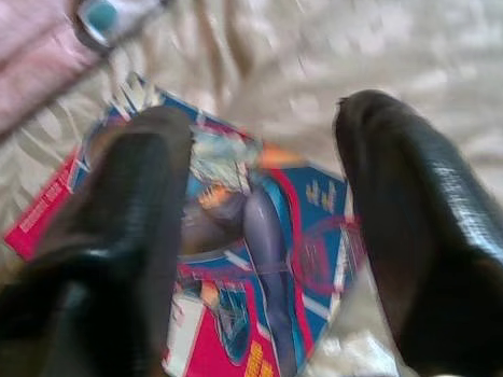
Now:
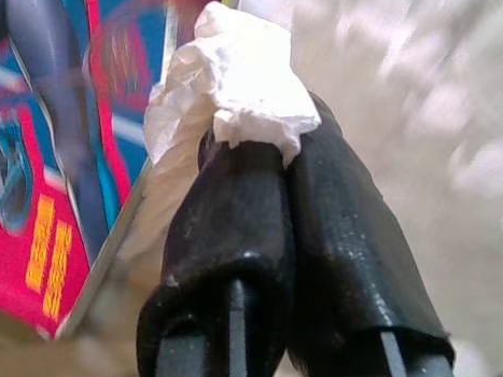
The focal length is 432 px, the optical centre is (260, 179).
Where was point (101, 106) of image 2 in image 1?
[297, 287]
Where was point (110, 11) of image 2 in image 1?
[307, 227]
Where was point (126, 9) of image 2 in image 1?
[317, 227]
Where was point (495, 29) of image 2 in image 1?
out of view
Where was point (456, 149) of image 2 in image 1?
out of view
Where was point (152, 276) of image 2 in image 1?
out of view
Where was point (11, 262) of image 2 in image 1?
out of view
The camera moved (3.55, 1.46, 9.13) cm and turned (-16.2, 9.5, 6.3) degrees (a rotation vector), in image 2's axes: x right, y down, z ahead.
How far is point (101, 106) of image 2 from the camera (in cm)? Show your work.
Match in image 1: (297, 287)
Lens distortion: small
With the camera's turn undone = (297, 287) rotated by (16.2, -9.5, -6.3) degrees = (229, 162)
Disparity in x = 229 − 101 = 128 px
Pixels from centre = 229 − 260 = -31 px
Depth = (focal length × move right − pixels from centre × move ahead) ÷ disparity = (432 × 3.55 − (-31) × 9.13) ÷ 128 = (1533.6 − (-283.03)) ÷ 128 = 1816.63 ÷ 128 = 14.2 cm
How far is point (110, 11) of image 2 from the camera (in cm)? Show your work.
Match in image 1: (307, 227)
Lens distortion: small
With the camera's turn undone = (307, 227) rotated by (16.2, -9.5, -6.3) degrees = (233, 102)
Disparity in x = 233 − 110 = 123 px
Pixels from centre = 233 − 260 = -27 px
Depth = (focal length × move right − pixels from centre × move ahead) ÷ disparity = (432 × 3.55 − (-27) × 9.13) ÷ 123 = (1533.6 − (-246.51)) ÷ 123 = 1780.11 ÷ 123 = 14.5 cm
